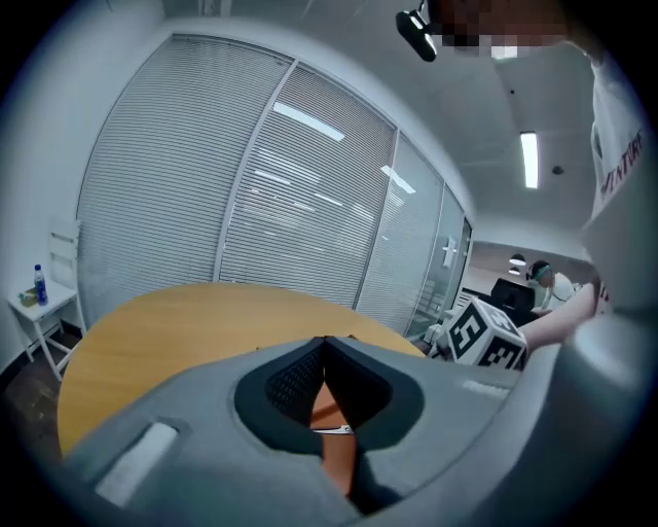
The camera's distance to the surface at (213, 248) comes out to 75 centimetres.
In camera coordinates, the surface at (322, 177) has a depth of 98 centimetres.
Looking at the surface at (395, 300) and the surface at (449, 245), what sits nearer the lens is the surface at (395, 300).
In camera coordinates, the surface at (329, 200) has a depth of 104 centimetres.
